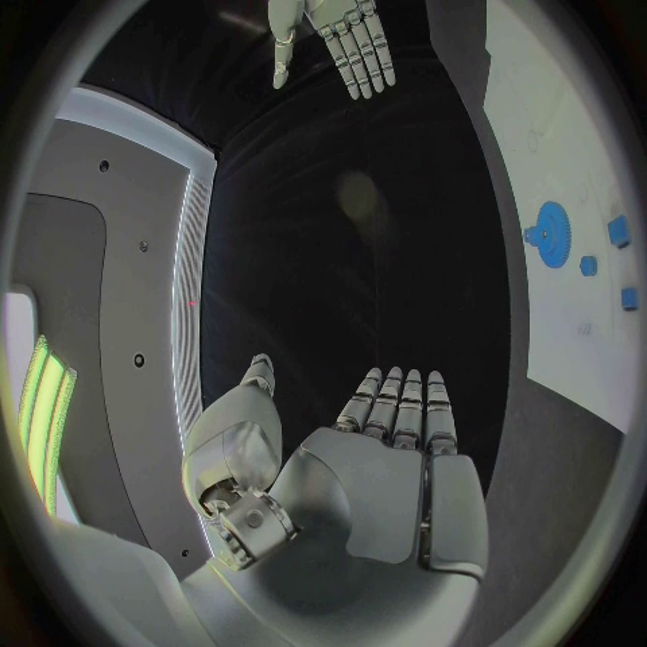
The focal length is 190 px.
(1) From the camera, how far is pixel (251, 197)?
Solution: I'd say 90.1 cm.
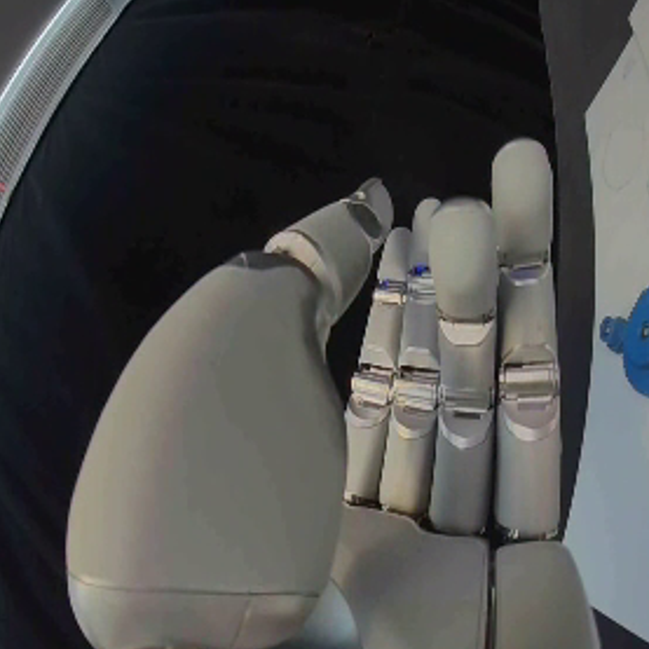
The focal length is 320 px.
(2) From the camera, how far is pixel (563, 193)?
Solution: I'd say 34.5 cm.
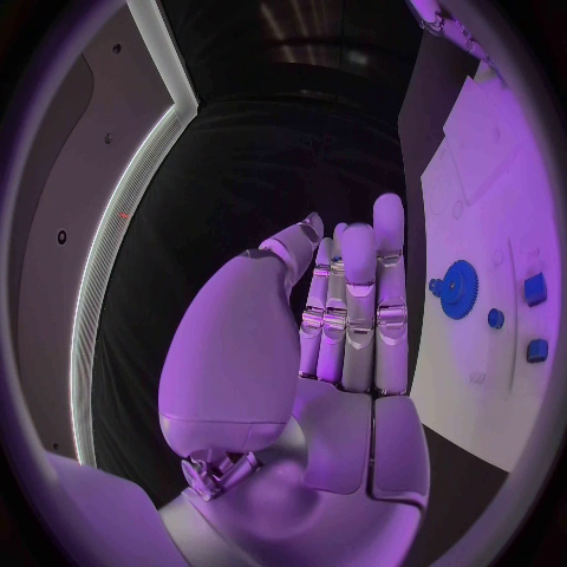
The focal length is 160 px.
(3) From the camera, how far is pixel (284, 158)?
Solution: I'd say 73.1 cm.
